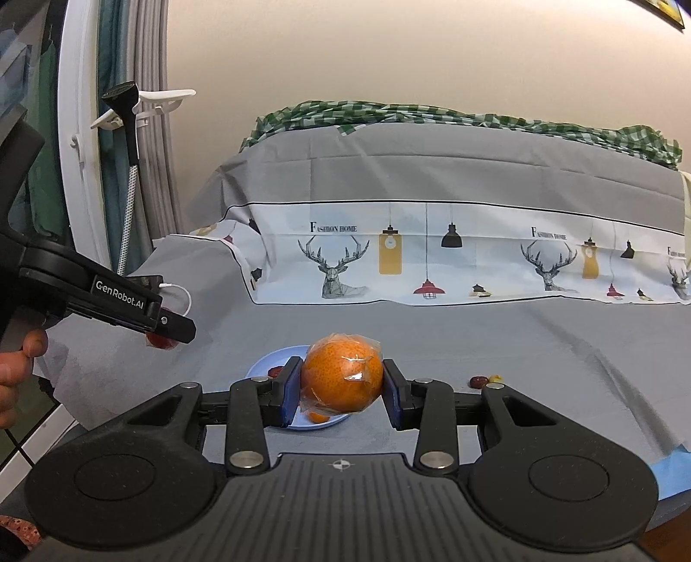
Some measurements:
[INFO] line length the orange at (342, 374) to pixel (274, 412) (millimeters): 37
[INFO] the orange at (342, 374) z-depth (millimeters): 121
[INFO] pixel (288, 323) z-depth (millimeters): 710
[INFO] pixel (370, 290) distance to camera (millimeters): 823
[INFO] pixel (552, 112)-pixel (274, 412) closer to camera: pixel (274, 412)
